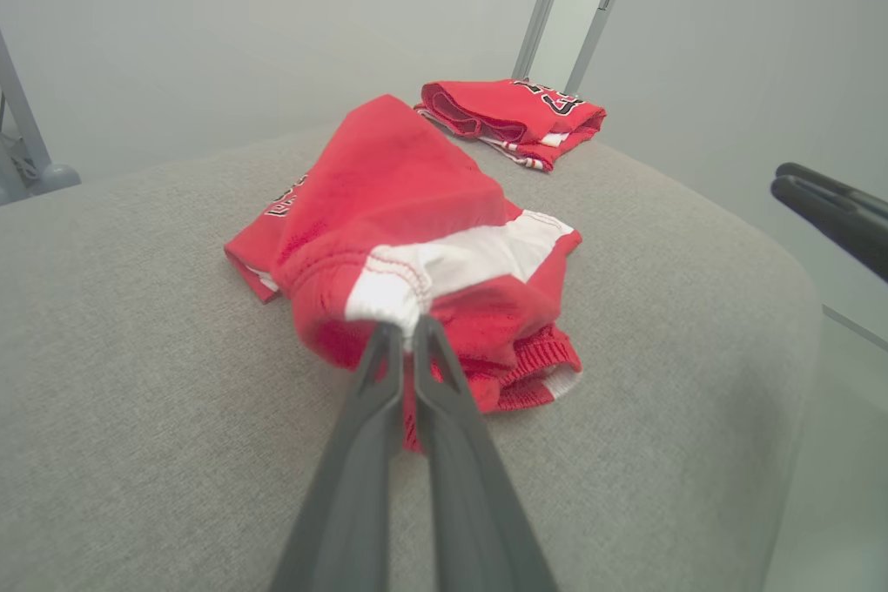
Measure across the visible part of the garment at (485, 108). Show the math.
Physical size ≈ 20.2 cm
Edge pixels: (423, 87), (581, 142)
Apparent size = √((581 − 423)² + (142 − 87)²) = 167 px
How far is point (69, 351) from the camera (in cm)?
20.5
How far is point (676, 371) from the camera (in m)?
0.282
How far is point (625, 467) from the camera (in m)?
0.227
